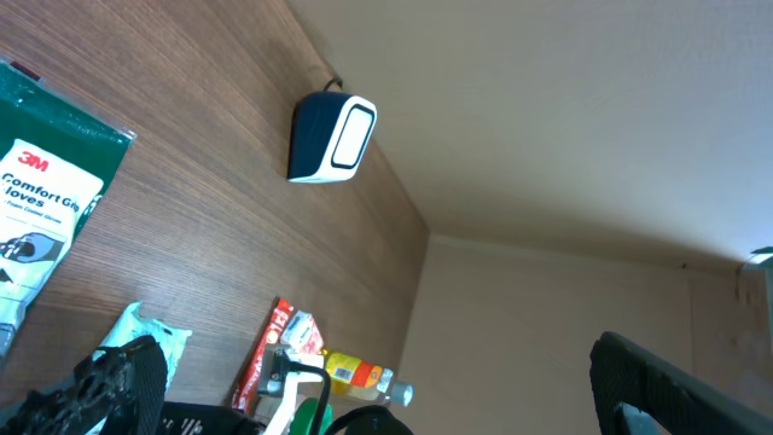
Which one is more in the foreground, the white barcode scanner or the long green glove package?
The long green glove package.
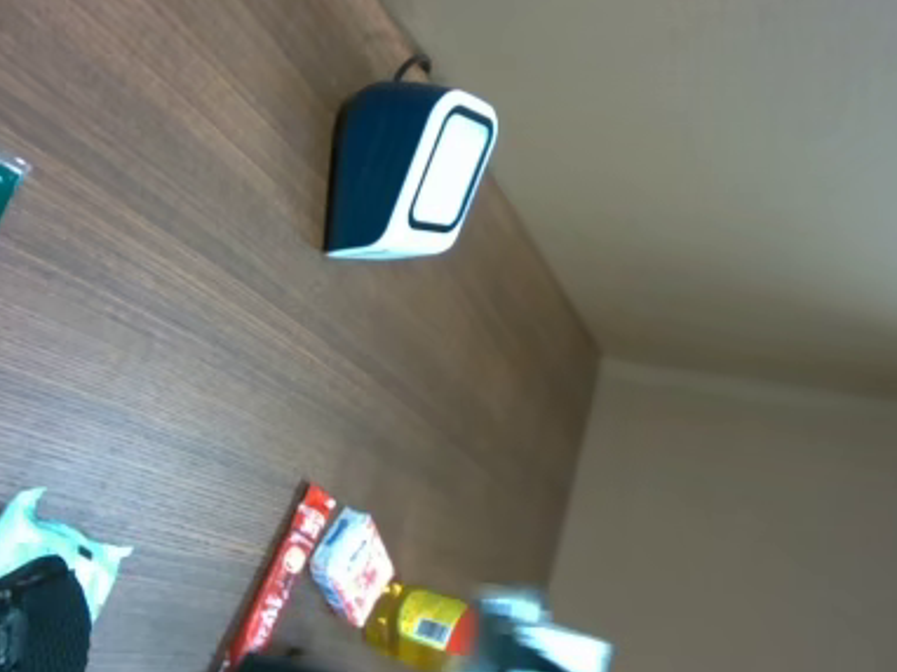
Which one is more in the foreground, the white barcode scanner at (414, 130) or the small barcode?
The white barcode scanner.
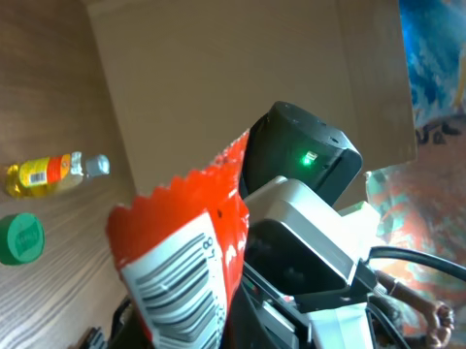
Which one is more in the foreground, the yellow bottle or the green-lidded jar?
The green-lidded jar.
